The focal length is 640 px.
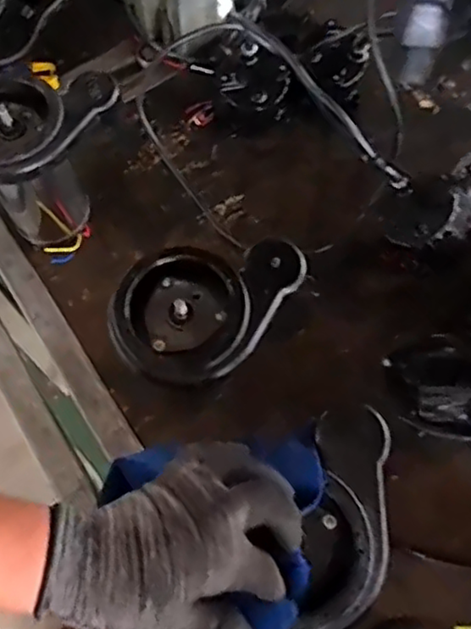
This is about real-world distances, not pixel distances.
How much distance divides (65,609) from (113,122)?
0.59 m

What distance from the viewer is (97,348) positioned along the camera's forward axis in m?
0.70

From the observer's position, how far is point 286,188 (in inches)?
31.63

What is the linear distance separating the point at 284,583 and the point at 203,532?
0.08m

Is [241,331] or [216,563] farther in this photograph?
[241,331]

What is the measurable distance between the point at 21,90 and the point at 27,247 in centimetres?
18.7

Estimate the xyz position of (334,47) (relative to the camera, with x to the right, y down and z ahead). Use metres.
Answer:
(0.121, -0.328, 0.770)

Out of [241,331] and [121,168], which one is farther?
[121,168]

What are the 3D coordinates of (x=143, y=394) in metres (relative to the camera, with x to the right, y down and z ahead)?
(-0.098, 0.084, 0.682)

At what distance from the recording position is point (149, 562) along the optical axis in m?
0.40

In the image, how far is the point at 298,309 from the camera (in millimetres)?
717

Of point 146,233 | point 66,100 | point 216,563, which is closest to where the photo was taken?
point 216,563

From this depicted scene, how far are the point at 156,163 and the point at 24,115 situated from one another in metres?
0.21

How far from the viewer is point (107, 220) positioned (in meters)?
0.76

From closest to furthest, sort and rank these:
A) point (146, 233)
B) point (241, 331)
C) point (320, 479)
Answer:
point (320, 479) → point (241, 331) → point (146, 233)

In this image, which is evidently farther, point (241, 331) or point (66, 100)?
point (66, 100)

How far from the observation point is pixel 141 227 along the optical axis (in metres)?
0.76

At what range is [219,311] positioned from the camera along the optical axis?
1.796ft

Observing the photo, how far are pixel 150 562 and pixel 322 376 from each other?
0.33 metres

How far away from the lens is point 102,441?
2.185 feet

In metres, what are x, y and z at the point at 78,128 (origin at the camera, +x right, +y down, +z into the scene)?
(-0.152, -0.180, 0.601)

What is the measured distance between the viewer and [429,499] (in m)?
0.65

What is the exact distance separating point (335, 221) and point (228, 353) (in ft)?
0.95
